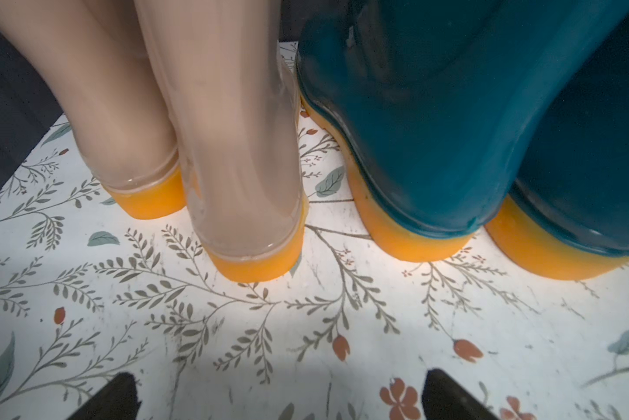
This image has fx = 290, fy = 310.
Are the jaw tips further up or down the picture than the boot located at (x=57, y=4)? down
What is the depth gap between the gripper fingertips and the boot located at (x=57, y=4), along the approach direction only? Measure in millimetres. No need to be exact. about 59 mm
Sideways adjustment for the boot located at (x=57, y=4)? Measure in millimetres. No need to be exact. left 76 mm
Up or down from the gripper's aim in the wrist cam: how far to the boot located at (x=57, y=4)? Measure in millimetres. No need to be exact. up 104 mm
